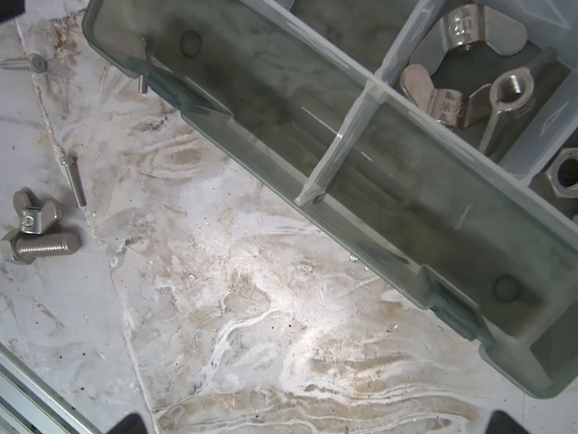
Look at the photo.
Prompt: Which way in the image, up or down, should the robot move the containers located at (259, 107) to put it at the screw located at (44, 247)?
Response: down

Prompt: Seen in the photo, is the wing nut located at (31, 208) positioned left or right of the containers located at (259, 107)?
Response: left

Prompt: Say right or left: where are the gripper jaws relative to the screw located at (44, 247) in the photo?
Response: right

Prompt: Answer down or up: on screen, which way is the containers located at (259, 107) from the wing nut located at (31, 208)?
Response: up

